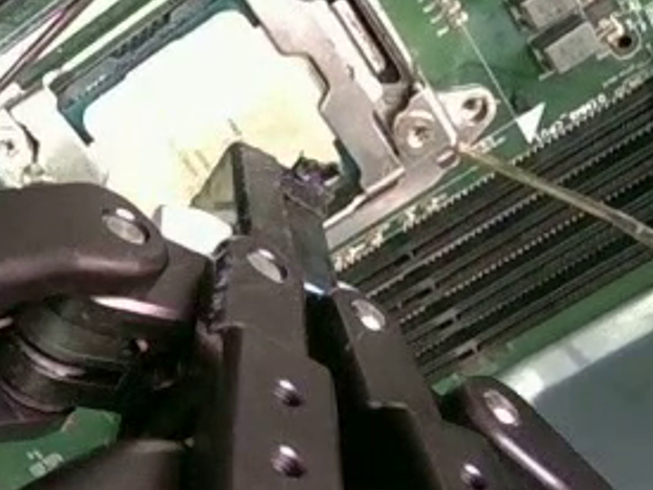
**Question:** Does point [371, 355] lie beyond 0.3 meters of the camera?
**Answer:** Nope

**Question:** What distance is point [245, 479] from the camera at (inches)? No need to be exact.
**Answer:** 3 inches

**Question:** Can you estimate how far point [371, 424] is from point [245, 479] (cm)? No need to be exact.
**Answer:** 3 centimeters

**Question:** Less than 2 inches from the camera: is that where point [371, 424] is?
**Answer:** Nope

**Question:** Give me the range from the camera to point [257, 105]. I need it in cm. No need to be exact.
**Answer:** 19 centimeters

